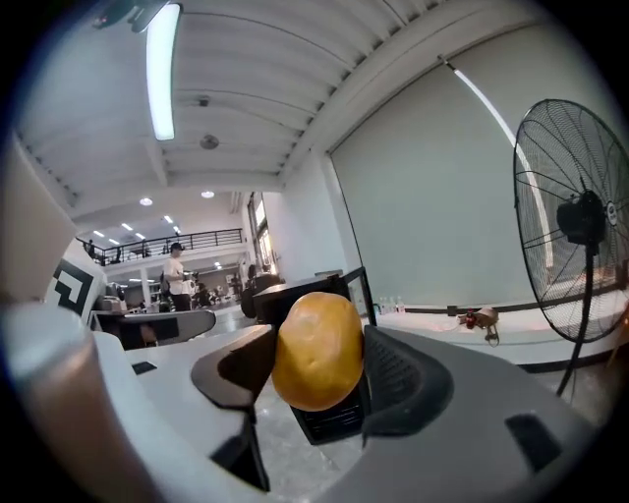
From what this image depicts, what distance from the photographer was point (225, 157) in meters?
1.947

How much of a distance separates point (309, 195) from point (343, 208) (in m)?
0.640

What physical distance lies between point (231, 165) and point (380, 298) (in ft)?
10.192

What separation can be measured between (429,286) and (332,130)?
7.172 ft

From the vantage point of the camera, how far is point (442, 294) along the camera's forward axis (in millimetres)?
1128

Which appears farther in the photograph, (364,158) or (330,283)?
(364,158)

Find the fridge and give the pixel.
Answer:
[283, 299]

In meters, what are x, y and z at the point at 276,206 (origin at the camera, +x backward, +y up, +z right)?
(-3.385, 1.086, -0.935)

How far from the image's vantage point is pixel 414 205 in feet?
4.116

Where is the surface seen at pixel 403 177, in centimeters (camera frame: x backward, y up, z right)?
(-127.6, 75.4, 87.0)

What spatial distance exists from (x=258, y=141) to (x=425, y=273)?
275.9 centimetres

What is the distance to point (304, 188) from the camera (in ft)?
7.605

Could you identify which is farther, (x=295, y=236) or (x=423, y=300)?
(x=295, y=236)

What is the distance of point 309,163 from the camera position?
2.127 meters

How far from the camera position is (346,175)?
1.869 meters

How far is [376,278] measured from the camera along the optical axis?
1.734 metres

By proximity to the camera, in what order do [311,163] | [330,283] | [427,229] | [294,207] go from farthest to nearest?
[294,207] → [311,163] → [427,229] → [330,283]

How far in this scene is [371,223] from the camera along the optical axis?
67.06 inches
